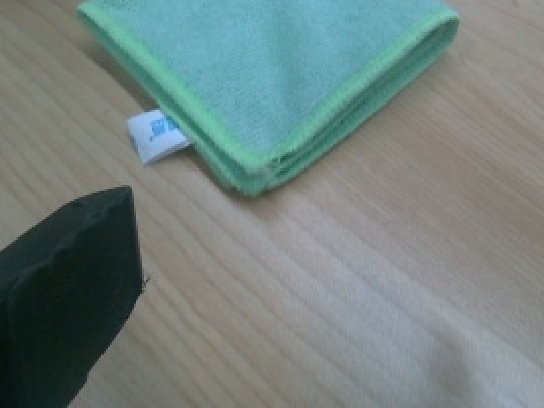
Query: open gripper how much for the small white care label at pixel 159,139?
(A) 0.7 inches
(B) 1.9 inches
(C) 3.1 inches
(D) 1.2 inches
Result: (A) 0.7 inches
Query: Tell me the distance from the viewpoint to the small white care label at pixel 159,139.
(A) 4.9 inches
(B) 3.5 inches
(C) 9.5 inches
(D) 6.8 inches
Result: (D) 6.8 inches
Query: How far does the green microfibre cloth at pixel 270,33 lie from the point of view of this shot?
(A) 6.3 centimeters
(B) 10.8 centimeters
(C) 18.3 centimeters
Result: (C) 18.3 centimeters
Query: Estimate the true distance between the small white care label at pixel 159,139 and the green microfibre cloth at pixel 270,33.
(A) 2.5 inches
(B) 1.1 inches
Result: (A) 2.5 inches
